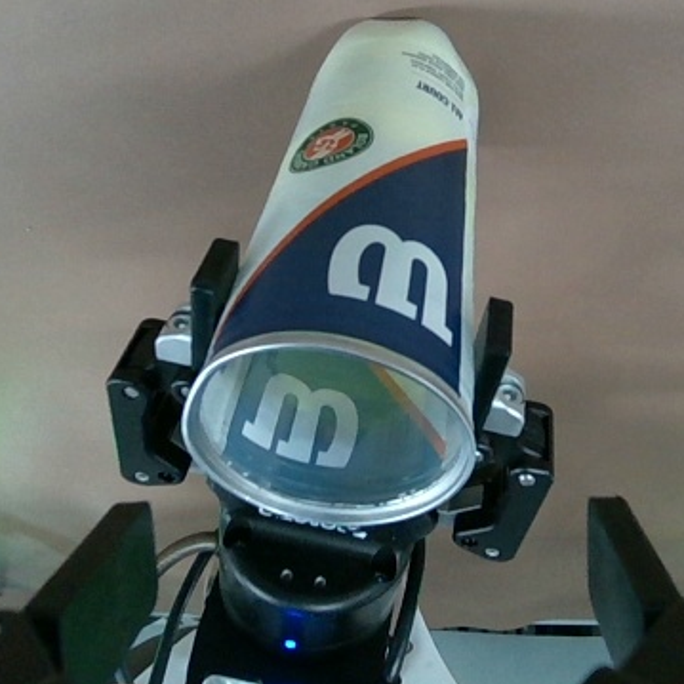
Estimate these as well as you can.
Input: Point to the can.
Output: (x=380, y=202)
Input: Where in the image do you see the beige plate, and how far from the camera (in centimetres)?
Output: I don't see the beige plate anywhere in the frame.
